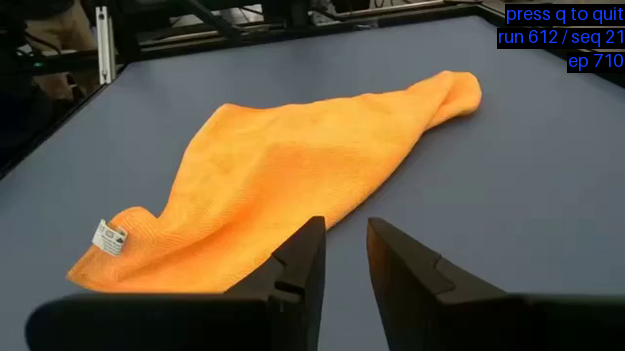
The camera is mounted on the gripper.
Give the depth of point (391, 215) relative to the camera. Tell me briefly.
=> Its depth is about 259 millimetres.
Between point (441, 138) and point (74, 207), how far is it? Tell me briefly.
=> It's about 368 millimetres.
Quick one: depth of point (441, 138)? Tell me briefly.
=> The depth is 328 millimetres.
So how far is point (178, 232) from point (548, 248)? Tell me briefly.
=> 268 millimetres
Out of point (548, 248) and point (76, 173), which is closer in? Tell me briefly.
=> Point (548, 248) is closest.
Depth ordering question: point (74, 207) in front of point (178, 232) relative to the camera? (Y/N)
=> N.
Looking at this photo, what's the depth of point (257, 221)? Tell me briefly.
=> Roughly 265 millimetres.
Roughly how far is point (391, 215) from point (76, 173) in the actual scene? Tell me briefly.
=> Roughly 337 millimetres in a straight line.
